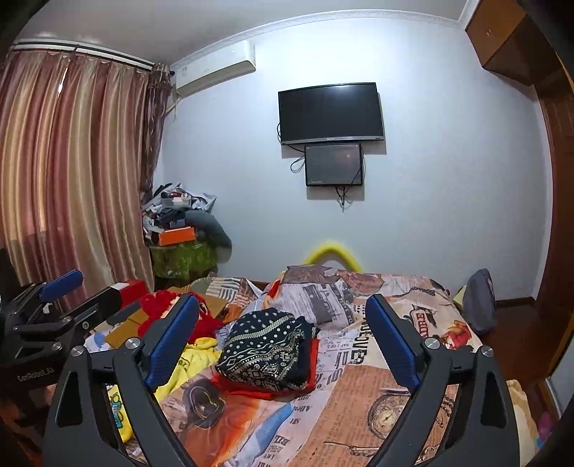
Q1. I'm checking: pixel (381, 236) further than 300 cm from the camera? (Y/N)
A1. N

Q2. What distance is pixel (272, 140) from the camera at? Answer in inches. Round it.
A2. It's roughly 62 in from the lens.

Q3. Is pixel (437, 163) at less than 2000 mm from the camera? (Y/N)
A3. Y

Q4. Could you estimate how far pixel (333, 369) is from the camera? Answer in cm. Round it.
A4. The depth is 46 cm.

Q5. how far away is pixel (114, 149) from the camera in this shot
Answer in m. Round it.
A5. I'd estimate 1.36 m.

